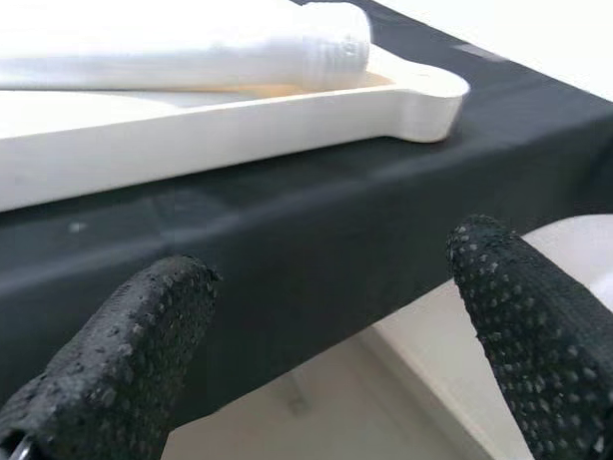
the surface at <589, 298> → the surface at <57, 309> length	14.3 cm
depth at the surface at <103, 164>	15.9 cm
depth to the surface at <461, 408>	76.0 cm
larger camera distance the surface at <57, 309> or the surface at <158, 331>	The surface at <57, 309>
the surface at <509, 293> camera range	7.5 cm
